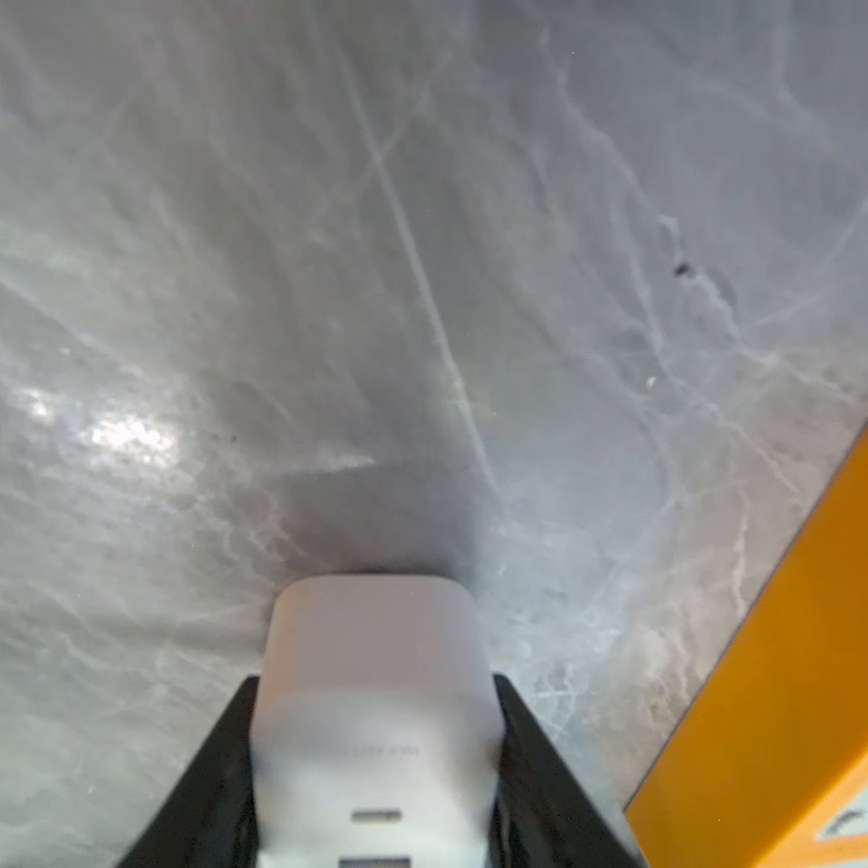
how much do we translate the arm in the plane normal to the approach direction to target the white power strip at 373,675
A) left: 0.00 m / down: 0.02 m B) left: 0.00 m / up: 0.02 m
B
